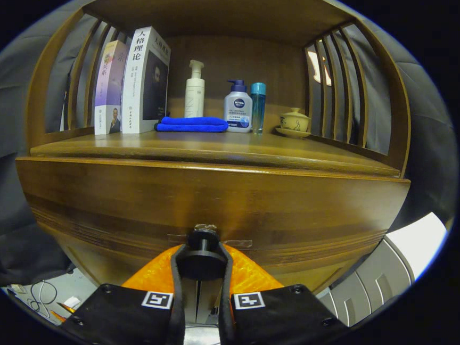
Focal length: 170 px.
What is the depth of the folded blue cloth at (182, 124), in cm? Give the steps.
Actual span: about 13.1 cm
Edges: (156, 124), (228, 124)
Span in the image = 228 - 156 = 72 px
Depth = focal length * actual span / span in the image = 170 * 13.1 / 72 = 30.9 cm
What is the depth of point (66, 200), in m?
0.144
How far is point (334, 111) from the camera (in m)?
0.278
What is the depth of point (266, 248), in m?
0.142
